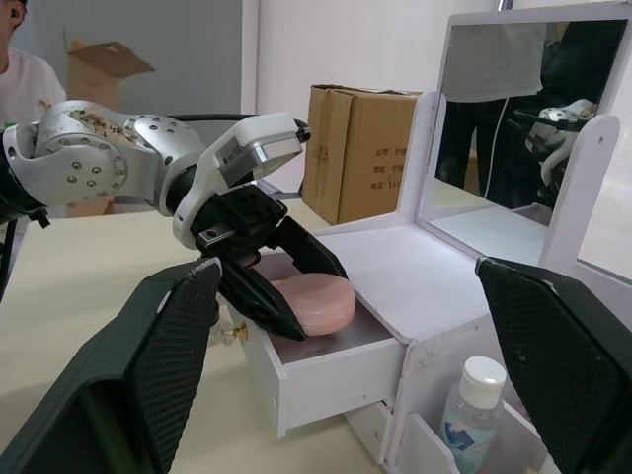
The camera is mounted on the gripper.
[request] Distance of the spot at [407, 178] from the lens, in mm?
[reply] 378
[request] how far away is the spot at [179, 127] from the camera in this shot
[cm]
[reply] 29.2
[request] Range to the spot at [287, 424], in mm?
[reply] 221
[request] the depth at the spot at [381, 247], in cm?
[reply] 34.7
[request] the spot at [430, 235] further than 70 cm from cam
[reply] no
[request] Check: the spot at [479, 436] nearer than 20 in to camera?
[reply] yes
